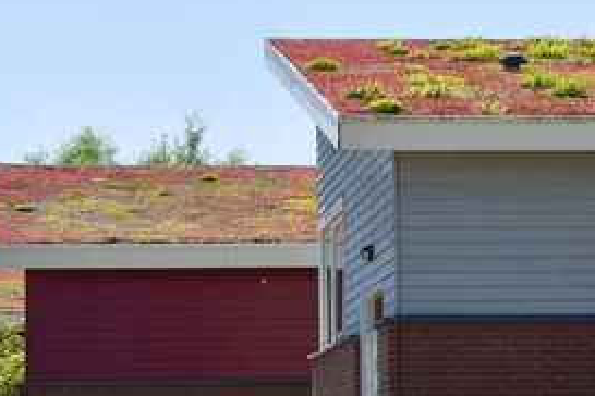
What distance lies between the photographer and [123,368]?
25.4 meters

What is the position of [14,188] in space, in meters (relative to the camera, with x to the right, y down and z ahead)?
(-4.14, -0.14, 28.05)

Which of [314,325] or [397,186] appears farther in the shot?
[314,325]

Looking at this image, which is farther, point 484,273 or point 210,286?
point 210,286

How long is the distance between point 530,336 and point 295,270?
29.4 feet

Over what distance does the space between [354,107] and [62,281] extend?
9657 mm

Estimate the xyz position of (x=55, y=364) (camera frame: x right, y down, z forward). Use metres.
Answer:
(-3.21, 2.21, 25.42)

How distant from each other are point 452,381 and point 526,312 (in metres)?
0.91

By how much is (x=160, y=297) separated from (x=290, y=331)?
1.81 meters

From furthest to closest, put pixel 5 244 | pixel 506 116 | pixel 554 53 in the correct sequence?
pixel 5 244 > pixel 554 53 > pixel 506 116

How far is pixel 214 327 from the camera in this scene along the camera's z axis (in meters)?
25.5

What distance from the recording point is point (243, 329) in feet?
83.7

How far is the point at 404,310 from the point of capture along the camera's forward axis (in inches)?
672

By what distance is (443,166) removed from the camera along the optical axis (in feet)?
56.4

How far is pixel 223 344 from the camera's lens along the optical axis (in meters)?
25.4

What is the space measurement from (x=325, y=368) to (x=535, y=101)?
4.92 metres

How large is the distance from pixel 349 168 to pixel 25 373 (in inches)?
317

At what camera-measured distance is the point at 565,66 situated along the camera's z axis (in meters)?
20.1

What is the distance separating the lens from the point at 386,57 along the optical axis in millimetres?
20768

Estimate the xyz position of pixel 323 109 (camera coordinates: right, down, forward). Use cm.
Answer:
(23, -79, 1721)

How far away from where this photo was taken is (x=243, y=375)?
83.1 ft

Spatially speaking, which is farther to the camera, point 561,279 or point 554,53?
point 554,53

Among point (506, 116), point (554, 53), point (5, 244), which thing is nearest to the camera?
point (506, 116)
